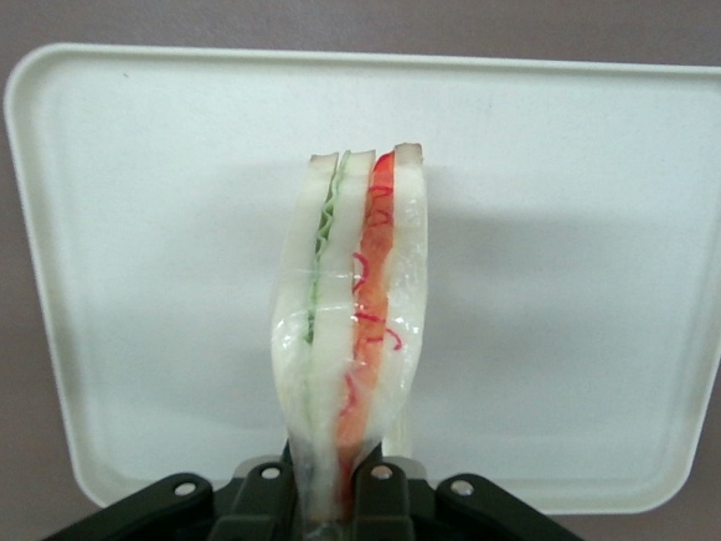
How far is the sandwich @ (348, 310) from me, looking through this camera? 136 millimetres
pixel (583, 494) or pixel (501, 176) nearer to camera Pixel (501, 176)
Depth to pixel (24, 185), please. 251 millimetres
What's the depth to pixel (78, 470)? 298 millimetres
Does the gap between the lens and pixel (616, 50) exceed 100 millimetres? Yes
